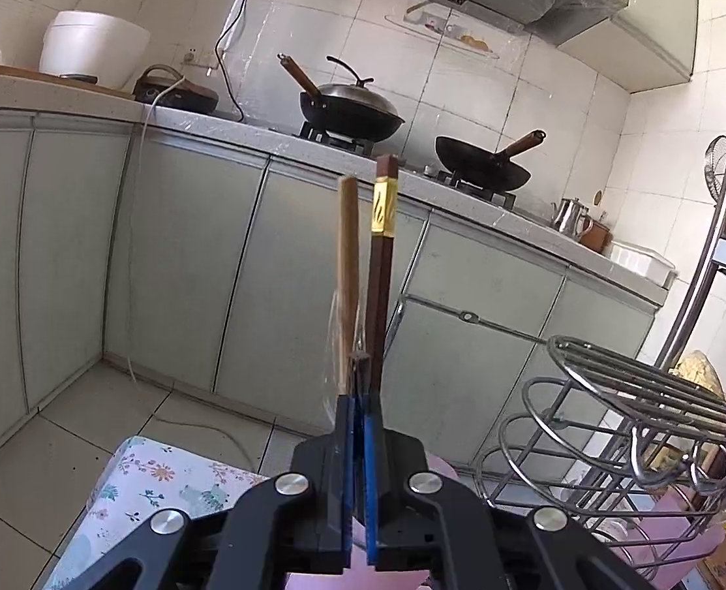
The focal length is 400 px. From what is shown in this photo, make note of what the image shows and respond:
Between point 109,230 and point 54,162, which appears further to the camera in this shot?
point 109,230

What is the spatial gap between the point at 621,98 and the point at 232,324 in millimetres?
1732

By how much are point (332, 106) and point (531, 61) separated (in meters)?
0.88

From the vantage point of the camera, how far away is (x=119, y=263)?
943 mm

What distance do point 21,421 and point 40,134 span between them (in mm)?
652

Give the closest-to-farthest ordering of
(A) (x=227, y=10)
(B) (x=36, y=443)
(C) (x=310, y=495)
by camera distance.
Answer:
1. (C) (x=310, y=495)
2. (B) (x=36, y=443)
3. (A) (x=227, y=10)

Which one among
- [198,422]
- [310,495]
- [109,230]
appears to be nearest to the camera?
[310,495]

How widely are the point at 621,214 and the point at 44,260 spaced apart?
1779mm

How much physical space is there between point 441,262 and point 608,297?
0.50 metres

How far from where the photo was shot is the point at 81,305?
857 millimetres

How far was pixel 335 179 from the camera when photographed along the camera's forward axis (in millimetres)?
889

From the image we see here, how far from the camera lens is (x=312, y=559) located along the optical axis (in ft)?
0.21

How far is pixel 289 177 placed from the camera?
0.89m

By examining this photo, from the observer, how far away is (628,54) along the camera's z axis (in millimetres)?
1014

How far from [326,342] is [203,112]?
0.83 metres

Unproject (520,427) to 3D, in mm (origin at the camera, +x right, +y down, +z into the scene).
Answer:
(472, 395, 1094)

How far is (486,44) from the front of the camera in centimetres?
127.1

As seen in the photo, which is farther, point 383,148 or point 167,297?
point 383,148

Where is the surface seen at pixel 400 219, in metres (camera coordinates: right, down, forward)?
(0.088, -0.174, 0.920)

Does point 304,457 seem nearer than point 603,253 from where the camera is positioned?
Yes

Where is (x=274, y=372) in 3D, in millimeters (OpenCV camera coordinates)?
(-234, 207, 1039)

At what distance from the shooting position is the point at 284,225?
3.018ft

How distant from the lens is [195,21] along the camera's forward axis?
4.020 feet
